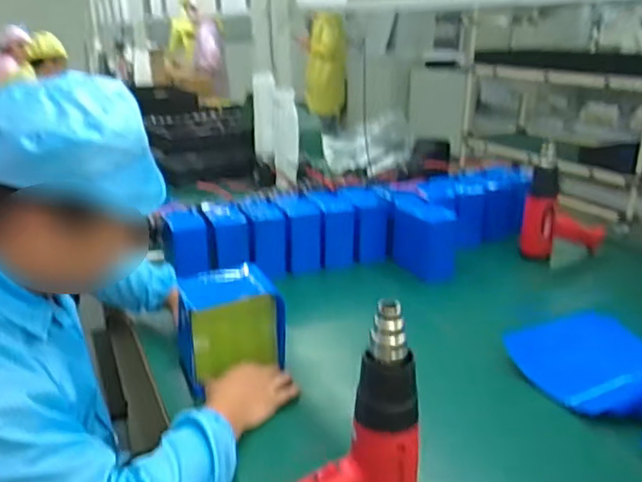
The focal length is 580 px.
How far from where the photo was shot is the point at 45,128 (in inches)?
22.47

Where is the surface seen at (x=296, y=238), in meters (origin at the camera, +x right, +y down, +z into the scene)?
(-0.054, -0.006, 1.288)

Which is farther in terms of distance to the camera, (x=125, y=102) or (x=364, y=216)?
(x=364, y=216)

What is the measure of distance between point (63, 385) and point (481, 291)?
1.09 metres

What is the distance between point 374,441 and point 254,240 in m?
0.72

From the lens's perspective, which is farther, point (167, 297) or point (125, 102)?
point (167, 297)

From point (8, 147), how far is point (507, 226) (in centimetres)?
113.6

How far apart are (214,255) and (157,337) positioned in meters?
0.23

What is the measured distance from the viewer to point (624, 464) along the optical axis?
0.80m

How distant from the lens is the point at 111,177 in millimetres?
614

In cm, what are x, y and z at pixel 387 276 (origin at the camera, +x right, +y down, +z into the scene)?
(14.7, 8.0, 131.6)

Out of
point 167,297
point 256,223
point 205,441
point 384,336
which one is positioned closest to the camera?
point 384,336

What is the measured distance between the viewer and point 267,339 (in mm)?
923

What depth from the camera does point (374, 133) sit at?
2057mm

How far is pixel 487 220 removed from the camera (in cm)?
143.9

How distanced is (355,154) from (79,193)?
61.07 inches

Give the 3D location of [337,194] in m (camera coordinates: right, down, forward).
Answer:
(0.037, -0.108, 1.373)

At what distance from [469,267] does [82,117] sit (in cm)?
110.8

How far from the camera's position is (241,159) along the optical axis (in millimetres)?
2022

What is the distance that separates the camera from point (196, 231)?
3.939 feet

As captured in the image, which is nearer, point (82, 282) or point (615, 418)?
point (82, 282)

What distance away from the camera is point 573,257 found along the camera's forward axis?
4.490 feet

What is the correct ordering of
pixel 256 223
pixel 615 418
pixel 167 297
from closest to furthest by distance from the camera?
1. pixel 615 418
2. pixel 167 297
3. pixel 256 223
